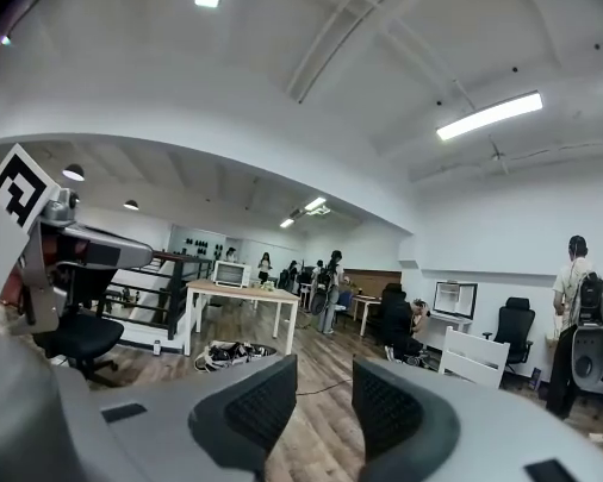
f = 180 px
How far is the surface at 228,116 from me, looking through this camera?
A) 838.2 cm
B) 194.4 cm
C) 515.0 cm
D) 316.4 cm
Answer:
B
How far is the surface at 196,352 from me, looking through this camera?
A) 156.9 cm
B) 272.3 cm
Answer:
A
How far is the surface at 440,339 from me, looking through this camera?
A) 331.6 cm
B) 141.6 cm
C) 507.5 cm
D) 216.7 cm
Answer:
D
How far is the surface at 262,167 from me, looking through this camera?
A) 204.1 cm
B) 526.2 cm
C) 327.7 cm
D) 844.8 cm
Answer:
A
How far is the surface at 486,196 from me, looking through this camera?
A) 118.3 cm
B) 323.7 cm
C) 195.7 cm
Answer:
C
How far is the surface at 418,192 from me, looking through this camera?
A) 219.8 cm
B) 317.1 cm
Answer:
B
